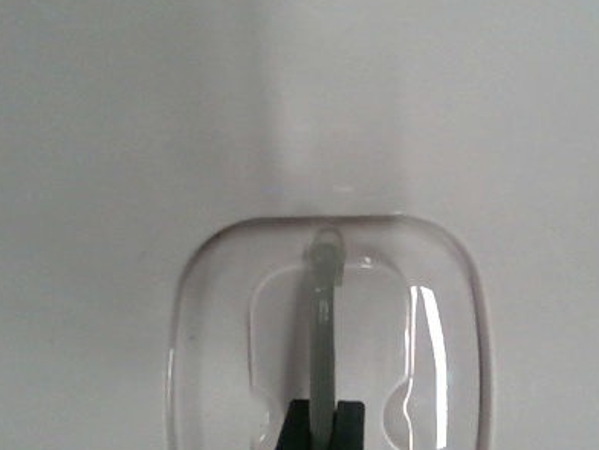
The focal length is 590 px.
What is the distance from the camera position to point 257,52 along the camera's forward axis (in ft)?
0.532

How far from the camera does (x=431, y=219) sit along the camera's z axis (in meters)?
0.170

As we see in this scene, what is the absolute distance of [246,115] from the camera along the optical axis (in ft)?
0.540

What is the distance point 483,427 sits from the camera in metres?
0.175

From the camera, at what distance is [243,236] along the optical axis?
0.171m

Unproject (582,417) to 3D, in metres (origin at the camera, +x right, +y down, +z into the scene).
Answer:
(0.087, 0.059, 0.172)

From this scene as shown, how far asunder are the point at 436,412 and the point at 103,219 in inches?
4.39

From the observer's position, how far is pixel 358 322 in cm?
17.3

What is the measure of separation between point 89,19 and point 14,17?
0.019 metres

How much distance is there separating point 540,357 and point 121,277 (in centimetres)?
12.4

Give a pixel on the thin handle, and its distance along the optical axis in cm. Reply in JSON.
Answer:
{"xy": [324, 320], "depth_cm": 16.1}

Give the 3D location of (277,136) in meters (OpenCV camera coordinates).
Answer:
(-0.006, -0.024, 0.165)

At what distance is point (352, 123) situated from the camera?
0.165 m

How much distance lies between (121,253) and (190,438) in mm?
57

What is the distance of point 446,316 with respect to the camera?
0.173 metres
